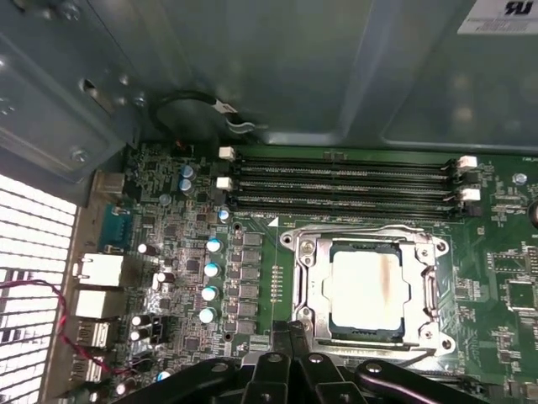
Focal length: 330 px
From this photo, how wide is the cpu at x=366, y=295? Reply in plain English.
From the image, the width of the cpu at x=366, y=295 is estimated at 0.049 m.

Give the depth of the cpu at x=366, y=295 relative to the camera. Reply in plain English.
In camera coordinates, the cpu at x=366, y=295 has a depth of 0.191 m.

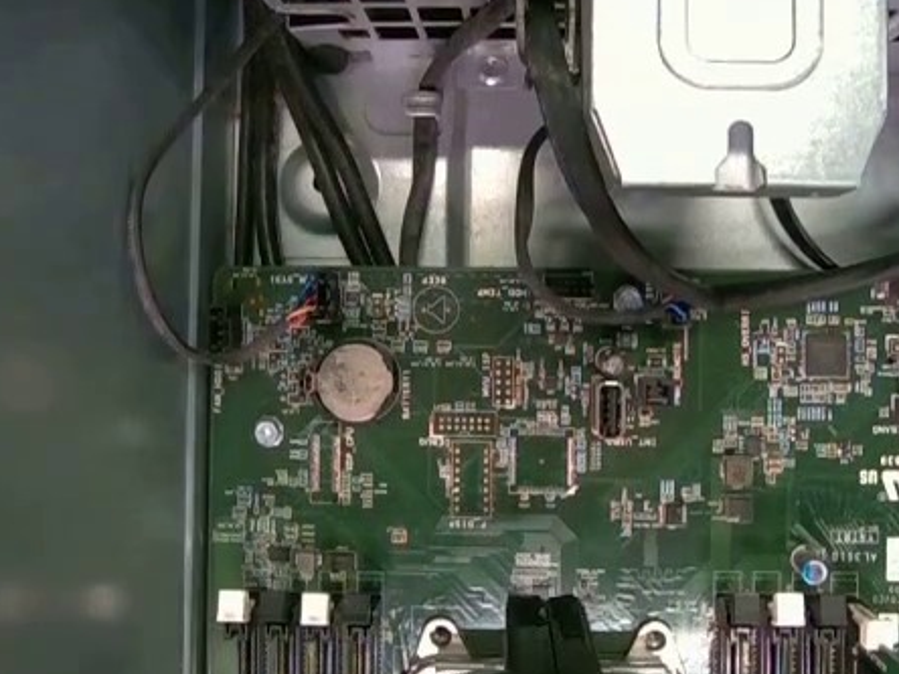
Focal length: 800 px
From this photo, how wide is the coin battery at x=355, y=383? Reply in plain English.
From the image, the width of the coin battery at x=355, y=383 is estimated at 0.022 m.

Give the depth of the coin battery at x=355, y=383 relative to the camera. Reply in plain English.
In camera coordinates, the coin battery at x=355, y=383 has a depth of 0.206 m.

